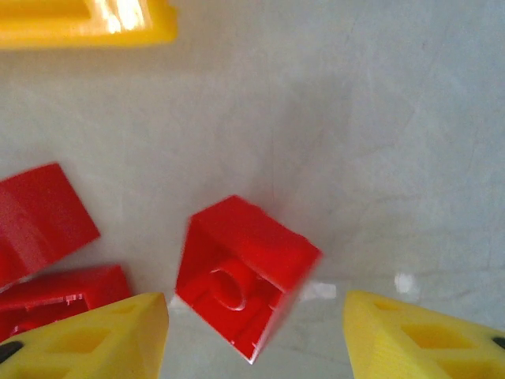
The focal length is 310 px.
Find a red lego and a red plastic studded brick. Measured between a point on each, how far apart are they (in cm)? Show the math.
Red lego: at (245, 268), depth ≈ 8.3 cm
Red plastic studded brick: at (51, 298), depth ≈ 9.8 cm
Difference in the image plane ≈ 6.3 cm
Depth difference = 9.8 − 8.3 = 1.5 cm
Total distance = √(difference in the image plane² + depth difference²) = √(6.3² + 1.5²) = 6.5 cm
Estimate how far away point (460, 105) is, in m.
0.09
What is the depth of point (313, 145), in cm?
9.7
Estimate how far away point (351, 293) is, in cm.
8.6
